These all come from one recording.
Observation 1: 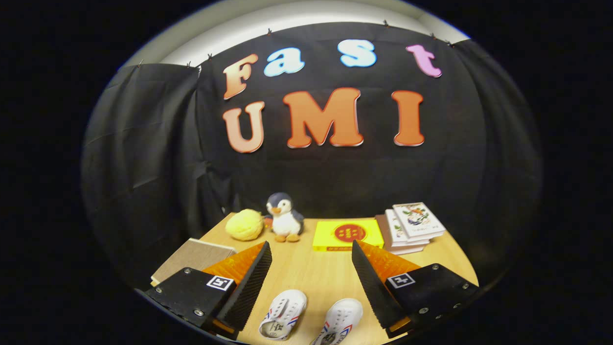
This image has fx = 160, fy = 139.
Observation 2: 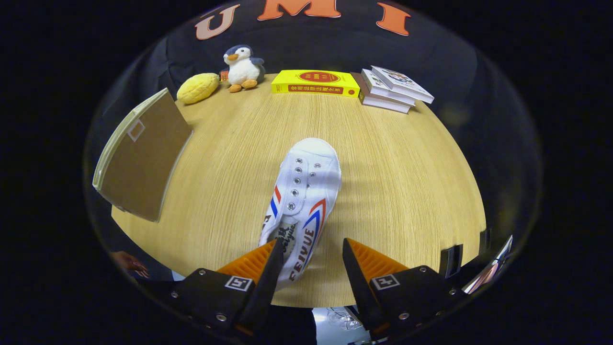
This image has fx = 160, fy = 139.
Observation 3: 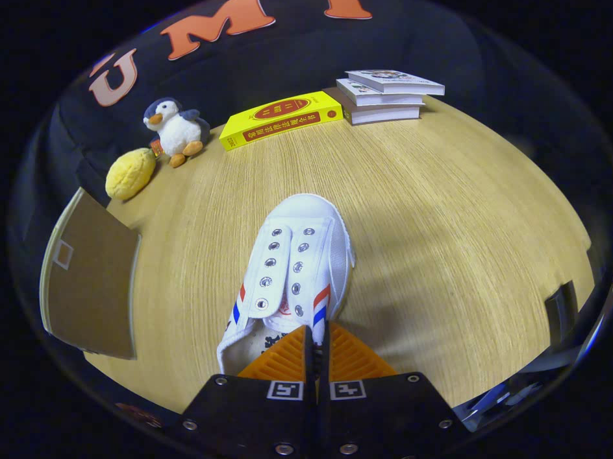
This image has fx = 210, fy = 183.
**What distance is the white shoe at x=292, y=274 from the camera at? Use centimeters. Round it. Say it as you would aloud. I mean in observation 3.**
Fifteen centimetres.

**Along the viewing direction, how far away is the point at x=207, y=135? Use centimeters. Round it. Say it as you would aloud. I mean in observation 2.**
Thirty centimetres.

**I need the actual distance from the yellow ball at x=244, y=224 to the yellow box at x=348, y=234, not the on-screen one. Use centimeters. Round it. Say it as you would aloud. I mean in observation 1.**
Forty-one centimetres.

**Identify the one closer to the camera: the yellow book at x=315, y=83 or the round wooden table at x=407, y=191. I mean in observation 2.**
The round wooden table.

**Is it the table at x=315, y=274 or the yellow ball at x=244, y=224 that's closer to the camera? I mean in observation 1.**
The table.

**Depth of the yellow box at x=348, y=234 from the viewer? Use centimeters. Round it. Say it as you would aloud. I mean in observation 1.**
Fifty-four centimetres.

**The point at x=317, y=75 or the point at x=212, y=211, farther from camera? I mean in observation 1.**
The point at x=212, y=211.

